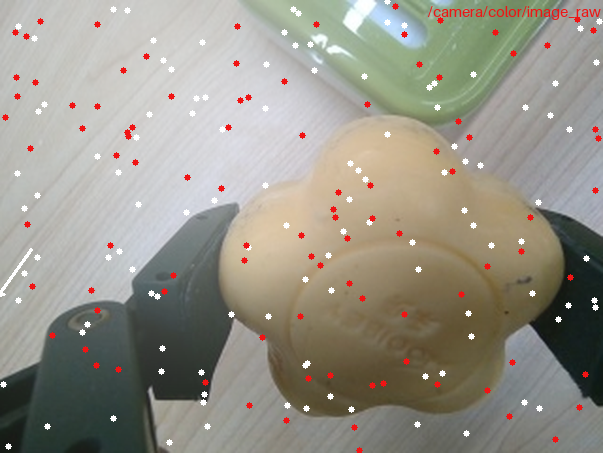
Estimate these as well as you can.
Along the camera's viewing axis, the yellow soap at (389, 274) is 5.6 centimetres out.
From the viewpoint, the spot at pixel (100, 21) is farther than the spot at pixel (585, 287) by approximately 9.6 centimetres.
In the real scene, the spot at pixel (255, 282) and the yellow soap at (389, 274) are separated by 2.0 centimetres, point to point.
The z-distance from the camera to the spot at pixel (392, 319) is 5.9 centimetres.
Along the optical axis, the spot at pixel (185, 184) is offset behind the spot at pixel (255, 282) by 10.0 centimetres.
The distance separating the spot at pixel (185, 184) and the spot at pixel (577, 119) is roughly 15.1 centimetres.
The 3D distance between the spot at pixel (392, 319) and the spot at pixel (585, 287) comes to 3.2 centimetres.
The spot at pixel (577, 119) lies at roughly 14.4 centimetres from the camera.
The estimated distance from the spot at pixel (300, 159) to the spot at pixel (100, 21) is 9.0 centimetres.
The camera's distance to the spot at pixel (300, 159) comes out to 15.7 centimetres.
